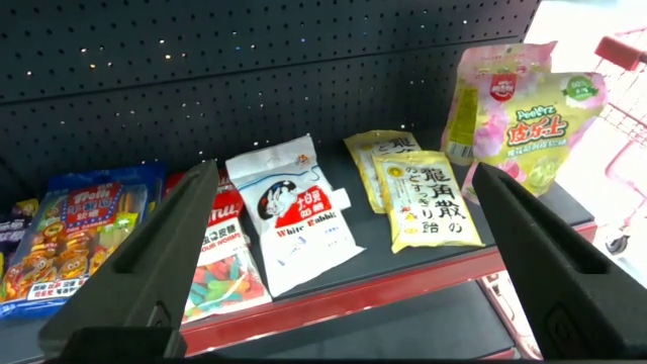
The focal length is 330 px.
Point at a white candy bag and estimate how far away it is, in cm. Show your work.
Location: (294, 218)
Opposite edges: (254, 228), (347, 196)
Apparent size = √((347 - 254)² + (228 - 196)²) = 98 px
Actual size ≈ 14.8 cm
Depth = focal length · actual size / apparent size = 330 · 14.8 / 98 = 49.8 cm
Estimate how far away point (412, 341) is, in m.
0.78
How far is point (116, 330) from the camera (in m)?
0.06
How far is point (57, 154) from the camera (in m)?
0.52
